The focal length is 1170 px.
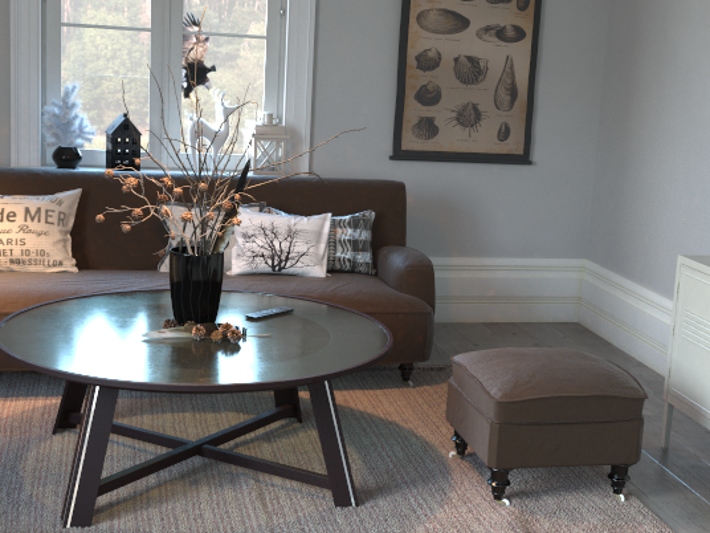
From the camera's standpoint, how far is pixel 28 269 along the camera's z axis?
5.06 meters

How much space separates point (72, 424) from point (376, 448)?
1.12m

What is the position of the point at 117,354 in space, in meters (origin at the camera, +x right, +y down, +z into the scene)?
(-0.72, 0.27, 3.66)

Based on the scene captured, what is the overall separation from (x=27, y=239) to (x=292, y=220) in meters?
1.11

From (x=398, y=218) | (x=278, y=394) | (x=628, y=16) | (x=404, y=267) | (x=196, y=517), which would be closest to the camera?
(x=196, y=517)

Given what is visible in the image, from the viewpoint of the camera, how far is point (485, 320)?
6.41 m

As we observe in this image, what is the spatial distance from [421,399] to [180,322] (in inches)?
53.5

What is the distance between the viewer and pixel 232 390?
133 inches

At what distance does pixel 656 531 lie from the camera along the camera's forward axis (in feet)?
12.0

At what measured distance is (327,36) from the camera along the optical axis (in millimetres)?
5980

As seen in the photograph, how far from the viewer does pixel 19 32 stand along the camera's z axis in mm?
5668

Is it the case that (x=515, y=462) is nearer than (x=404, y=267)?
Yes

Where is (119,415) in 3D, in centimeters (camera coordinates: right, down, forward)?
(-89, 57, 457)

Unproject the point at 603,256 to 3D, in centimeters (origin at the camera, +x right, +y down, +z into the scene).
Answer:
(135, -5, 629)

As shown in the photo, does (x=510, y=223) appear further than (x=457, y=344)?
Yes

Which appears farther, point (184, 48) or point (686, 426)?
point (184, 48)

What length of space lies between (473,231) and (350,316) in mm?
2178

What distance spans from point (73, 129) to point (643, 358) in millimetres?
2966

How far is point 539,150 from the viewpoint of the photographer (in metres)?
6.33

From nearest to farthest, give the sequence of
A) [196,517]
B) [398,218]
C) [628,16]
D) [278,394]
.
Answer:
[196,517], [278,394], [398,218], [628,16]

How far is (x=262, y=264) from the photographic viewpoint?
5.16 metres

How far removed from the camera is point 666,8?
5.59 meters

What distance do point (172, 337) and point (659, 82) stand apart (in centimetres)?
296
